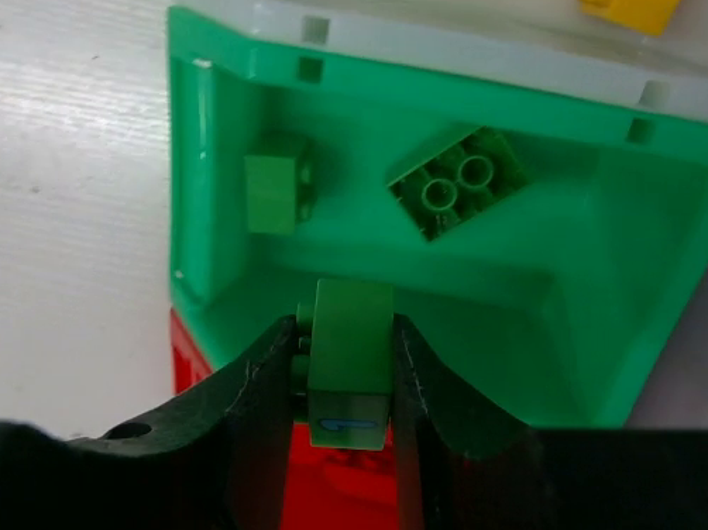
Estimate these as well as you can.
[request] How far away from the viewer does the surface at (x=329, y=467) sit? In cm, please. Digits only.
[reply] 28.0
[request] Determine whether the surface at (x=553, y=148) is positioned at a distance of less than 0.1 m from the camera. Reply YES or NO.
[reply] NO.
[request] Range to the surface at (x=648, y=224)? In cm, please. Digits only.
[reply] 17.9
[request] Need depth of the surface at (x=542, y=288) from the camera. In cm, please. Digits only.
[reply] 25.5
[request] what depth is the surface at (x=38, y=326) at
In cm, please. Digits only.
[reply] 29.5
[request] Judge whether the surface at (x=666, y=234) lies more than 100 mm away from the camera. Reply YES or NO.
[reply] YES.
